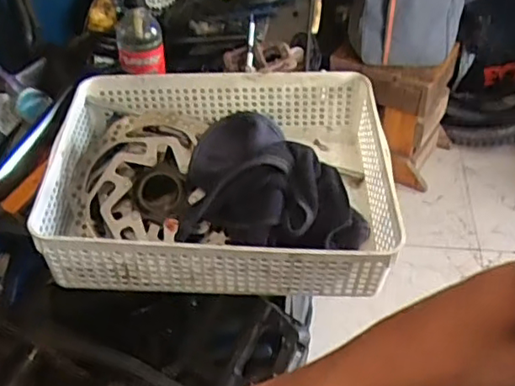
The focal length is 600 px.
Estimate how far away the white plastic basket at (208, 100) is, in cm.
61.9
